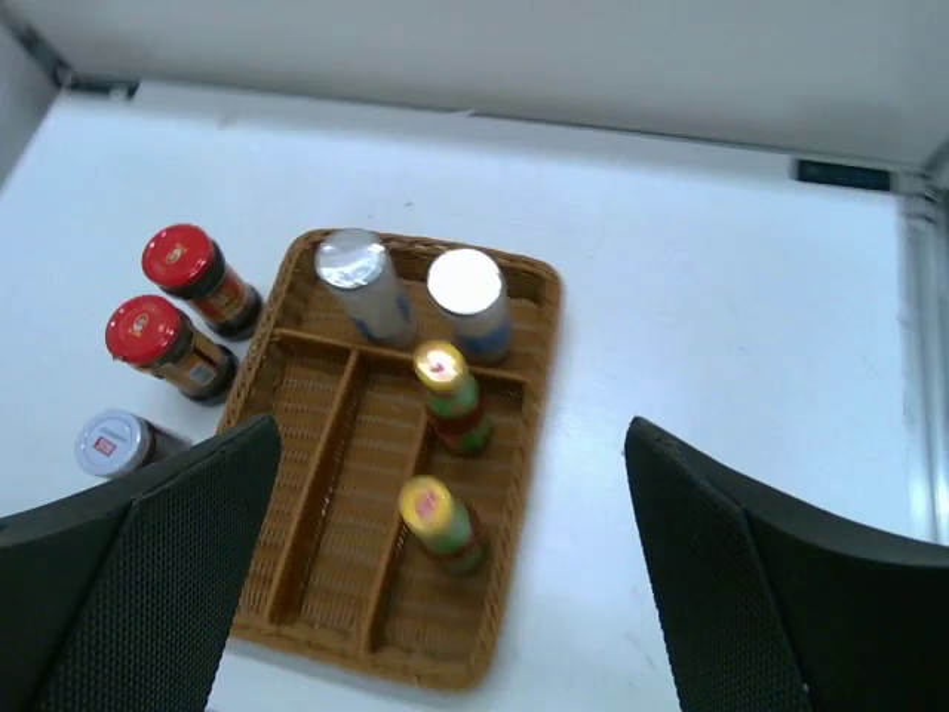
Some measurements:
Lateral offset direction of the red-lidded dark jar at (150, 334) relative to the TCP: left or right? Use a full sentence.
The lateral correction needed for the red-lidded dark jar at (150, 334) is to the left.

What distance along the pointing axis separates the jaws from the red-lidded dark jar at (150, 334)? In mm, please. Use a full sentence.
Only counting the approach direction, the red-lidded dark jar at (150, 334) is forward of the fingertip plane by 249mm.

